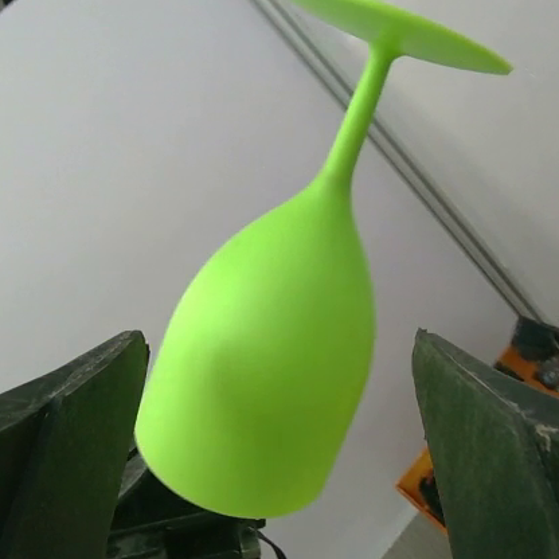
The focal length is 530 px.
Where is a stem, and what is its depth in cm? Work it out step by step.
Position in the image: (351, 136)
Opposite edges: (334, 184), (381, 47)
Span in pixels = √((381 − 334)² + (184 − 47)²) = 145 px
Physical span ≈ 4.5 cm
Distance from the camera = focal length × physical span ÷ span in pixels = 530 × 4.5 ÷ 145 = 16.4 cm
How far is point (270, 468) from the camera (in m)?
0.17
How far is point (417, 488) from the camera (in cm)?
82.0
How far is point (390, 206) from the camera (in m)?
0.85
